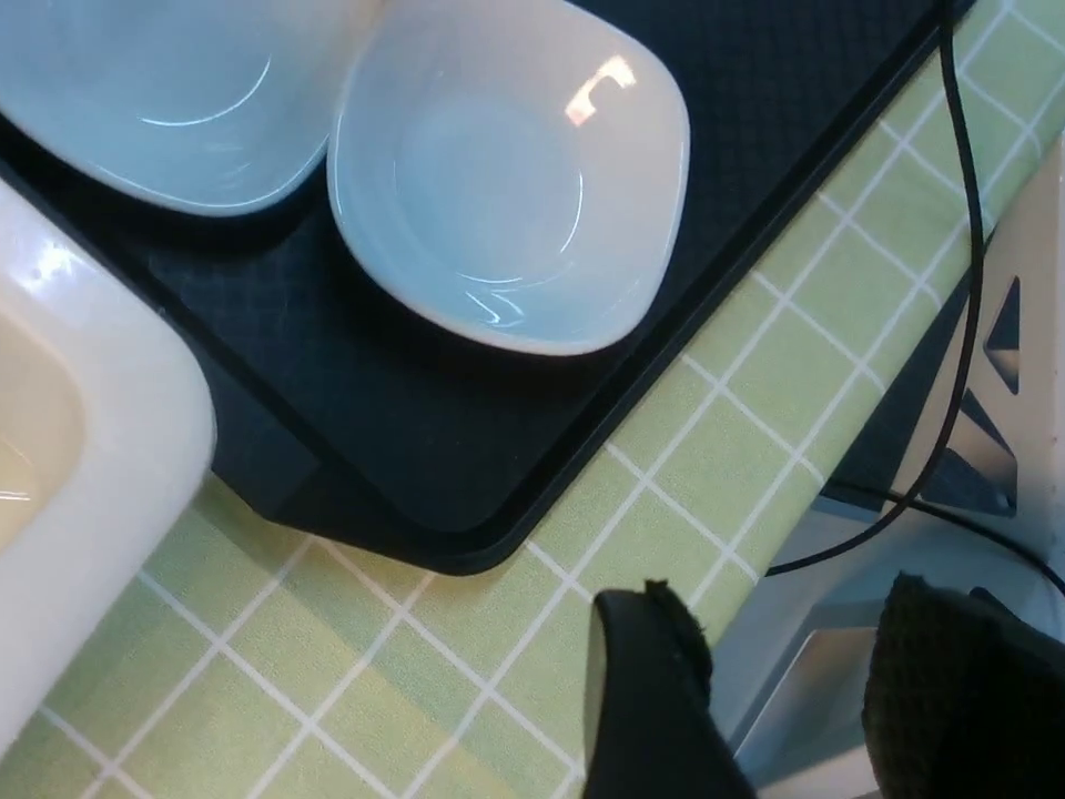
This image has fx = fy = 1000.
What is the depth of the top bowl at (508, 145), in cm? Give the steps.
True span ~ 12.2 cm
Edges: (338, 118), (679, 217)
Span in pixels = sqrt((679 - 338)**2 + (217 - 118)**2) = 355 px
Distance from the camera = focal length * true span / span in pixels = 1000 * 12.2 / 355 = 34.4 cm
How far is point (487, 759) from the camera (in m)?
0.329
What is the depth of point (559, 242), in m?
0.362
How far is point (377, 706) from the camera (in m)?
0.326
